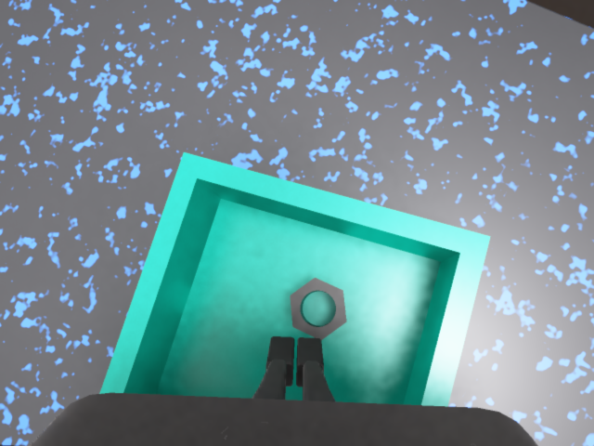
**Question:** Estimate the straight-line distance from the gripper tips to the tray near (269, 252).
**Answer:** about 4.0 centimetres

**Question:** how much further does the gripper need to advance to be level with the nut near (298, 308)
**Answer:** about 1.0 centimetres

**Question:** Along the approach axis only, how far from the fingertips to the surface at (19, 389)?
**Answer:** about 2.1 centimetres

